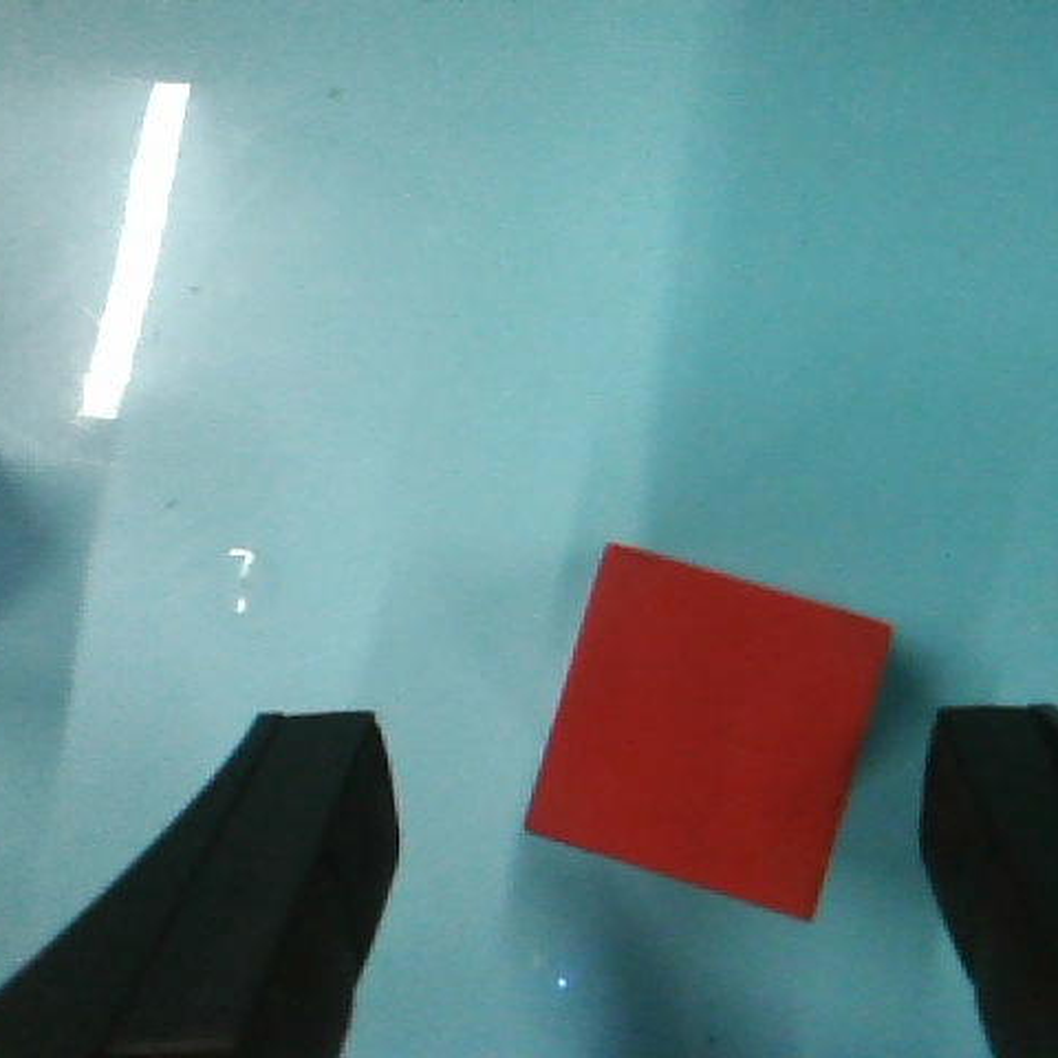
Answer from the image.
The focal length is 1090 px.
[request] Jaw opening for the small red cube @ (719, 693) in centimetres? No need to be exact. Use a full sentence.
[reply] To grasp the small red cube @ (719, 693), the gripper must open about 4 cm.
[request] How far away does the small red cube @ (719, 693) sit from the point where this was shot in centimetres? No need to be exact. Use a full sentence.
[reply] The camera depth at the small red cube @ (719, 693) is 14 cm.
